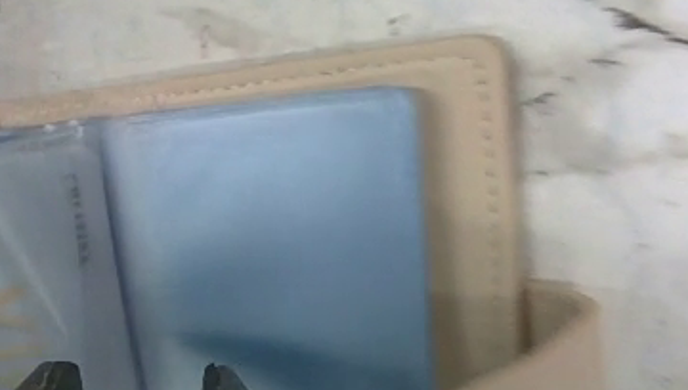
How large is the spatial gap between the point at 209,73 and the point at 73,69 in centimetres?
3.0

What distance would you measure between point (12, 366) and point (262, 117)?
0.218 ft

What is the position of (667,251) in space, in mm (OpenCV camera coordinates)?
(48, 9, 137)

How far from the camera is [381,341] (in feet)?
0.47

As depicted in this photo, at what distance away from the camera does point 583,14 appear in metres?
0.13

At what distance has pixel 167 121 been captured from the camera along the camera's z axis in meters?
0.15

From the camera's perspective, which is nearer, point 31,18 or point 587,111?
point 587,111

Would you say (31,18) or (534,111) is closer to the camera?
(534,111)

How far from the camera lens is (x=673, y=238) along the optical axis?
13.7 centimetres

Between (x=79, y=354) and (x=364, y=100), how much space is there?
0.07 m

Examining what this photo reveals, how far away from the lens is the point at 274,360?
0.489 ft

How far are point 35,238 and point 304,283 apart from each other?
51mm

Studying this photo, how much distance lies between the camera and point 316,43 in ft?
0.48

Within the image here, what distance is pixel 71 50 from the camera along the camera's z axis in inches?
6.31

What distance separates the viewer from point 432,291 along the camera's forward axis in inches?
5.74

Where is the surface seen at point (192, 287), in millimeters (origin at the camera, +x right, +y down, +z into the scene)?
(-28, 17, 151)

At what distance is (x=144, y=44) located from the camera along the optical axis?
0.15 m

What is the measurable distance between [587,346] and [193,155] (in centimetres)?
7.1

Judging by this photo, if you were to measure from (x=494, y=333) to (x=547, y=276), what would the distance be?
0.01 meters

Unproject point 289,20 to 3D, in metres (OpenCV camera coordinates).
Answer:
(-0.010, -0.030, 0.146)

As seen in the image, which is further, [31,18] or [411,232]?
[31,18]
